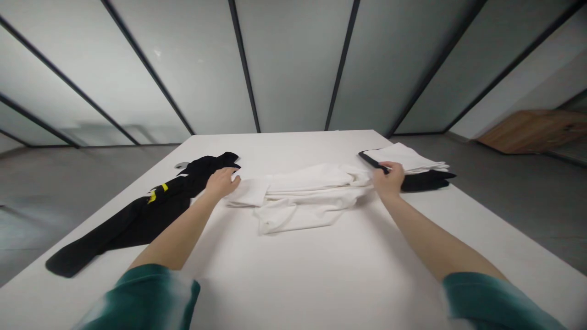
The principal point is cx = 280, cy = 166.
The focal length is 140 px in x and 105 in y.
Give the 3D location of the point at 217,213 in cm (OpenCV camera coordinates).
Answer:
(-19.7, 19.6, 44.5)

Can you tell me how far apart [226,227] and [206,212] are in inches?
3.81

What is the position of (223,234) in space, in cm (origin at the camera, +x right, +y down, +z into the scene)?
(-15.5, 24.6, 38.4)

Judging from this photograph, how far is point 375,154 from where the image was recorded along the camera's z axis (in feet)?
2.001

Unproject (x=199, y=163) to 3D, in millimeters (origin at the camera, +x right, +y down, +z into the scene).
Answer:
(-382, -18, 672)

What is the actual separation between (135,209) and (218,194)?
33.4 centimetres

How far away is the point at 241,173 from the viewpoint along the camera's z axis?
0.594 meters

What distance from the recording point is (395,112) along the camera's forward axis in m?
1.943

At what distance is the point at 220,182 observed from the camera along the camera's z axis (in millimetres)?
403

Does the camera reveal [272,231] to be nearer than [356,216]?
Yes

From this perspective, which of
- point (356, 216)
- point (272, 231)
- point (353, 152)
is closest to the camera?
point (272, 231)

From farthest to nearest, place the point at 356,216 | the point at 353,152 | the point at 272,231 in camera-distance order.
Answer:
the point at 353,152, the point at 356,216, the point at 272,231

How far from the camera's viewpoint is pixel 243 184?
1.693 ft

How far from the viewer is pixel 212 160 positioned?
68.7cm

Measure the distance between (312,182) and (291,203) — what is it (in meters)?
0.128

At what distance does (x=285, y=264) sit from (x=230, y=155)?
586 millimetres

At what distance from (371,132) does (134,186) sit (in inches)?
50.09

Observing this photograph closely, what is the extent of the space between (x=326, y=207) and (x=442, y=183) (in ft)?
1.452

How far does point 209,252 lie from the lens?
0.346m

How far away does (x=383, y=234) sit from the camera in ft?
1.201

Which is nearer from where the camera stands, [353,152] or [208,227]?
[208,227]

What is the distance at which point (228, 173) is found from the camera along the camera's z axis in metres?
0.435
